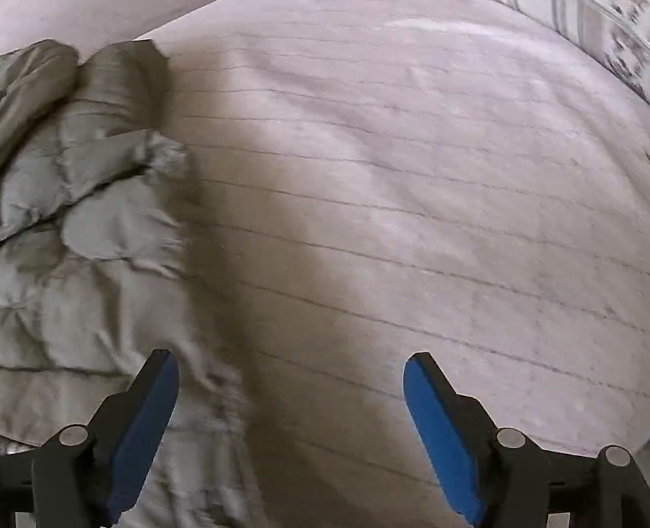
Comparing pixel (520, 462) and pixel (568, 408), the more distant object is pixel (568, 408).
Measured in 3D, the distance from pixel (386, 318) to pixel (568, 408) is 4 inches.
Seen from the camera, pixel (8, 279) lies at a depth of 8 inches.
Comparing pixel (352, 389) with pixel (162, 154), the object at greater depth is pixel (162, 154).
From the lens, pixel (234, 94) is about 13 inches away.
The Euclidean distance from pixel (162, 154) to pixel (520, 462) measures 11 inches.
Pixel (386, 318) has a depth from the camera of 8 inches.
